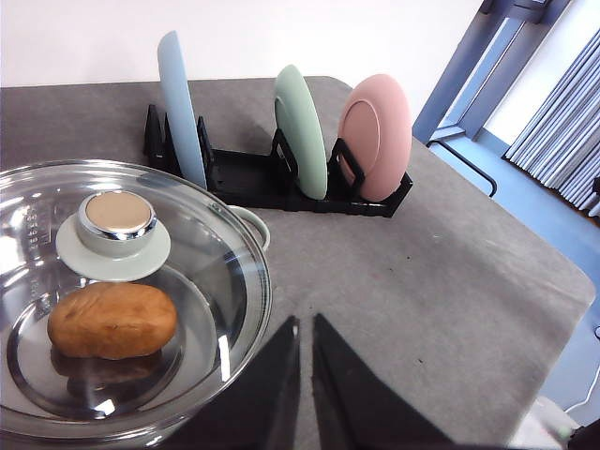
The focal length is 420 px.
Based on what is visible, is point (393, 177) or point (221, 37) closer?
point (393, 177)

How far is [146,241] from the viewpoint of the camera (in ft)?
0.929

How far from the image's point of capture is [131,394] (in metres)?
0.359

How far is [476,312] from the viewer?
646mm

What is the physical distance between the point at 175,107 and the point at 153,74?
38.7cm

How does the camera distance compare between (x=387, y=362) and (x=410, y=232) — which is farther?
(x=410, y=232)

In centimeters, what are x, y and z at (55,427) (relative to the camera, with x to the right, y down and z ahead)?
(-13.9, 11.0, 23.1)

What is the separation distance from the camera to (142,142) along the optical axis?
0.655 meters

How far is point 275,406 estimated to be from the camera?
0.082 metres

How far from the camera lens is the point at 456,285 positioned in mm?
677

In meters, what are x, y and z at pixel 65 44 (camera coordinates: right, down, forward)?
(-0.380, -0.277, 0.658)

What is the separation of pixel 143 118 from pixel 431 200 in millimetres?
553

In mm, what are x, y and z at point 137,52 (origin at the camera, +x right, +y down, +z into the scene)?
(-306, -301, 749)

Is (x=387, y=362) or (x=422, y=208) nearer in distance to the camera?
(x=387, y=362)

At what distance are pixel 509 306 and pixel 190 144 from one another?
0.546 metres

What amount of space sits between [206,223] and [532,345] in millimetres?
519

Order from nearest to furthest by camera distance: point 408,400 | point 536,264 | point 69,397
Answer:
point 69,397
point 408,400
point 536,264

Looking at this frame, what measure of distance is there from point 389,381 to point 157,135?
1.375 ft

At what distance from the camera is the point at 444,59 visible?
1.537 meters

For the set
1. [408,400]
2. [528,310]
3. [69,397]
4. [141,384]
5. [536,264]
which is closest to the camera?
[69,397]

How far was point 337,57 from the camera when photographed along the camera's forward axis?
45.49 inches

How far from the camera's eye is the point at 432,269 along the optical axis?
0.688 m

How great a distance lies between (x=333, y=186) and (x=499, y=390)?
386 millimetres
